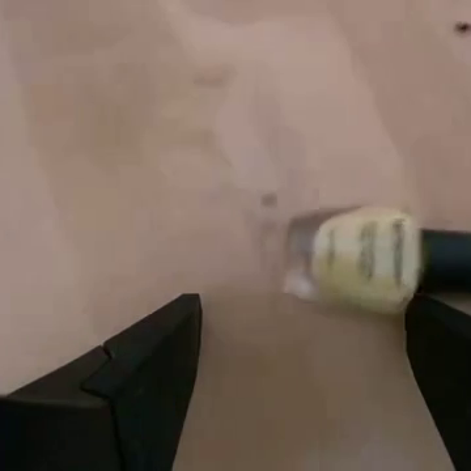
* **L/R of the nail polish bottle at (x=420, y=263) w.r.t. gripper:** Right.
